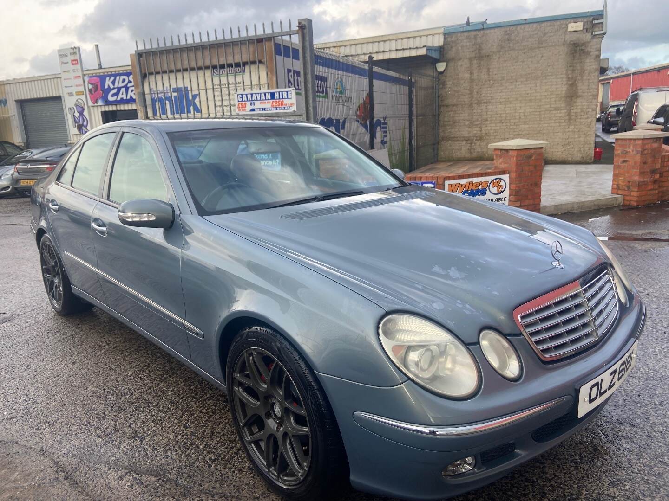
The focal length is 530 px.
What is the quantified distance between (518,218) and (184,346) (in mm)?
1936

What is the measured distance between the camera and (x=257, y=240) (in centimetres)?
238

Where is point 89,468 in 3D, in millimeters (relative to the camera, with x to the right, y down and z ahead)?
(-1158, 1035, 2531)

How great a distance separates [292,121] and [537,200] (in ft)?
17.3

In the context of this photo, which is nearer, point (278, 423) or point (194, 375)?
point (278, 423)

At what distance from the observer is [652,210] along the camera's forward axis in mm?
8031

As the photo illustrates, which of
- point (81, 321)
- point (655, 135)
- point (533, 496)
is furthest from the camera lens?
point (655, 135)

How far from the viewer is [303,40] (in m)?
7.00

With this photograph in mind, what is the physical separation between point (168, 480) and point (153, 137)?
6.12 ft

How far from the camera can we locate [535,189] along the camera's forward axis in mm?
7789

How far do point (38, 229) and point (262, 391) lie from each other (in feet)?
11.0

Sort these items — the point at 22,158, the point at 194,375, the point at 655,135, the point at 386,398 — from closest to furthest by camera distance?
the point at 386,398 < the point at 194,375 < the point at 655,135 < the point at 22,158

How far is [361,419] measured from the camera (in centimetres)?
183

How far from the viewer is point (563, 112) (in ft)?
50.1

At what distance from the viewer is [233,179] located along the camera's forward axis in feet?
9.65

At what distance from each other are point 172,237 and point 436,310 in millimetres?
1468

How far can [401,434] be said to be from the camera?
5.76 ft

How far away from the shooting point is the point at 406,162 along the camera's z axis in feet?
45.1

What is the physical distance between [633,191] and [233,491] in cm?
813

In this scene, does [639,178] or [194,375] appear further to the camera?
[639,178]

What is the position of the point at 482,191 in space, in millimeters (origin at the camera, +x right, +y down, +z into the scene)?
(1980, -786, 7152)

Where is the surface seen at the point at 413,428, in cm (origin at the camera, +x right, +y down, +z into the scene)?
(26, 58, 174)

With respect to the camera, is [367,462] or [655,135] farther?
[655,135]
